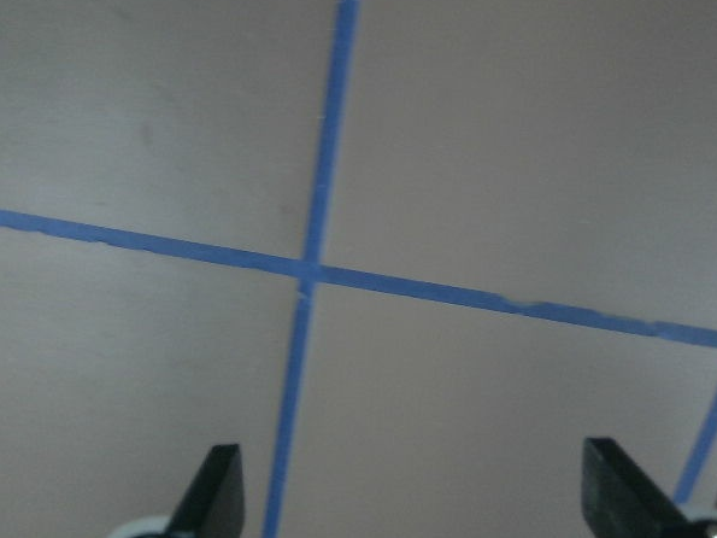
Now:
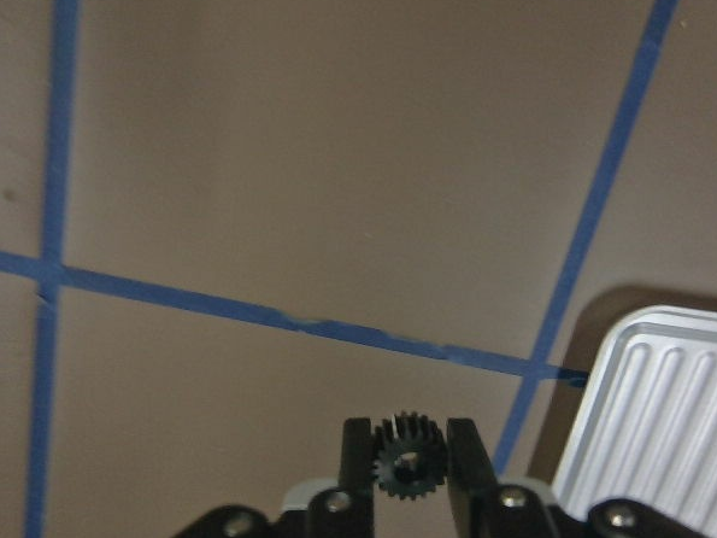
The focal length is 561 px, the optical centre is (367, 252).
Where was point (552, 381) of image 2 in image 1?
out of view
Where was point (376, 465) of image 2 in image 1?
on the gripper
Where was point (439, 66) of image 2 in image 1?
[647, 66]
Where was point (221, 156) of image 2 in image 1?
[452, 162]
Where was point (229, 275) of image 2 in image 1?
[457, 266]
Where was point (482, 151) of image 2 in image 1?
[689, 138]
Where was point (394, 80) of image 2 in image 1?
[606, 82]
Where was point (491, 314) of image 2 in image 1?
[699, 291]
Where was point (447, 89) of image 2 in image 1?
[655, 86]
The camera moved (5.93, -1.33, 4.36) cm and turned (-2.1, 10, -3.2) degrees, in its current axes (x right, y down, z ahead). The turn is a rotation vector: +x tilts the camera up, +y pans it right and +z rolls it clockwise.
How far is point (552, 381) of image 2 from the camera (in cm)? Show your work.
Match in image 1: out of view, so can't triangulate
Depth by eye ~ 29.6 cm
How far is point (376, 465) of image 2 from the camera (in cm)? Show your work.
Match in image 1: it moves with the camera, so can't triangulate
Depth by eye ~ 13.2 cm
